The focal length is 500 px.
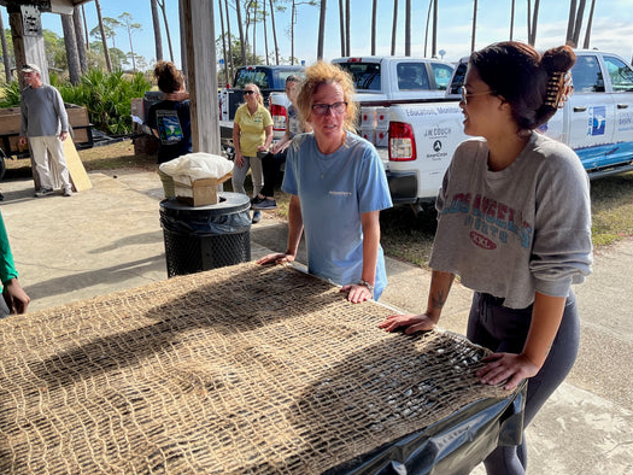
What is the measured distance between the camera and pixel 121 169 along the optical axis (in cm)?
1088

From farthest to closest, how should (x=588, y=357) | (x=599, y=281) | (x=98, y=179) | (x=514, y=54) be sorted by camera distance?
(x=98, y=179) → (x=599, y=281) → (x=588, y=357) → (x=514, y=54)

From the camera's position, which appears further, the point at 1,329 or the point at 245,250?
the point at 245,250

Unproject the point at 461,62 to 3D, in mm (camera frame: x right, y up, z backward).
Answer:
(2176, 2638, -7437)

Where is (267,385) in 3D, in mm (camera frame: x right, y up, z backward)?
(-132, -396, -1352)

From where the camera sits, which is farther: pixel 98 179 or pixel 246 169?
pixel 98 179

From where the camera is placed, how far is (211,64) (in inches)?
179

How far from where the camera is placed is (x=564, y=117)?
6.38m

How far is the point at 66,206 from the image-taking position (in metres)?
7.76

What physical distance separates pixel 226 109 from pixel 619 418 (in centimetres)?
896

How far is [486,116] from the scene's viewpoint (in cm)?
153

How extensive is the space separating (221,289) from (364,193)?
2.60 ft

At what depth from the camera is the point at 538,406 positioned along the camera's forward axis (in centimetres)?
174

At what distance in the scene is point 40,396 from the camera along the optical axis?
1326 mm

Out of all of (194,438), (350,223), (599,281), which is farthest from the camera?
(599,281)

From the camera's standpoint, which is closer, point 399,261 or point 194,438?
point 194,438

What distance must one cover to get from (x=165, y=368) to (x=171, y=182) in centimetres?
369

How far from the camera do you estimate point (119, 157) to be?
12408mm

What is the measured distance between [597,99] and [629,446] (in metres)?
5.71

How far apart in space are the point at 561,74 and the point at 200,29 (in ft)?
12.1

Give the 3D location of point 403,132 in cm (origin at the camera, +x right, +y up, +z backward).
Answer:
(90, 109, -515)

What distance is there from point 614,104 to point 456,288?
4.55 m

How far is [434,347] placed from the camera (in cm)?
156
